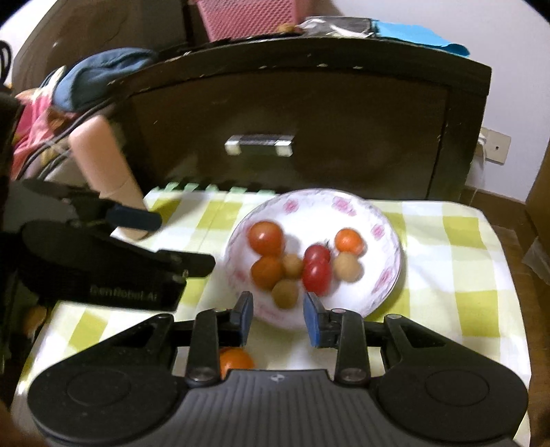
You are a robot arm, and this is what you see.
Relative to the green-and-white checked cloth at pixel (455, 286), tell me if the cherry tomato at pixel (266, 236) is right or left in the image.
left

Looking at the picture, would you say the green-and-white checked cloth at pixel (455, 286) is left or right of the small red tomato at pixel (316, 276)?
right

With the gripper fingers opening to 2 centimetres, is the cherry tomato at pixel (266, 236) narrow enough to fit between them? Write 1 for yes and 0 for no.
0

